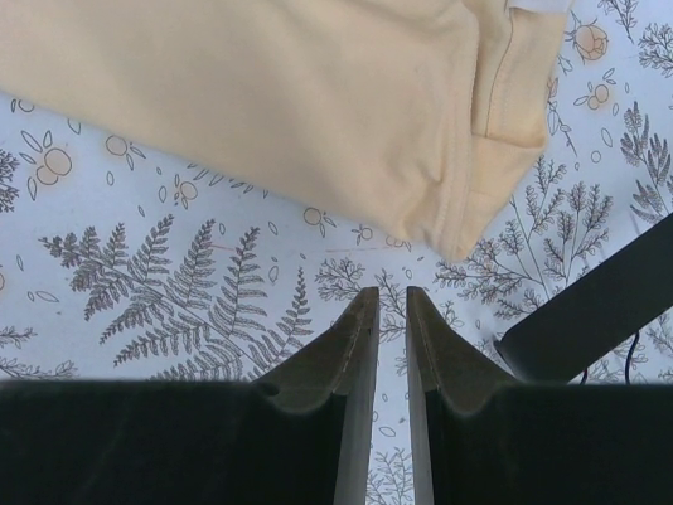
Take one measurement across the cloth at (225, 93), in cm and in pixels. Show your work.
Real size ~ 23.0 cm
Edge pixels: (11, 93), (546, 93)
Apparent size = 546 - 11 = 535 px
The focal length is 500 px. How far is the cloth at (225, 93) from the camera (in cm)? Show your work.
Distance = focal length * real size / apparent size = 500 * 23.0 / 535 = 21.5 cm
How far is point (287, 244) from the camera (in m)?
0.23
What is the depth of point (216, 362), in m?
0.24
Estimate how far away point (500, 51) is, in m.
0.23
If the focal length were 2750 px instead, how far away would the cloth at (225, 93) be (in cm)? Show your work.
Distance = focal length * real size / apparent size = 2750 * 23.0 / 535 = 118.2 cm
